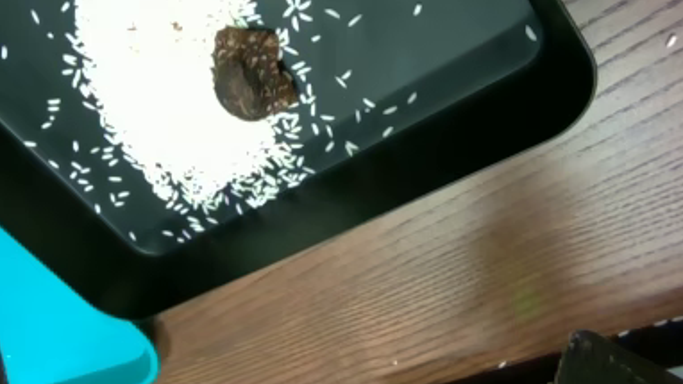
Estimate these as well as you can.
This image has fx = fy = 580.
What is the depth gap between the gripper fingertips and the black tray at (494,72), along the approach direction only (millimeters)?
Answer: 160
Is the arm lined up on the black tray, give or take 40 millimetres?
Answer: No
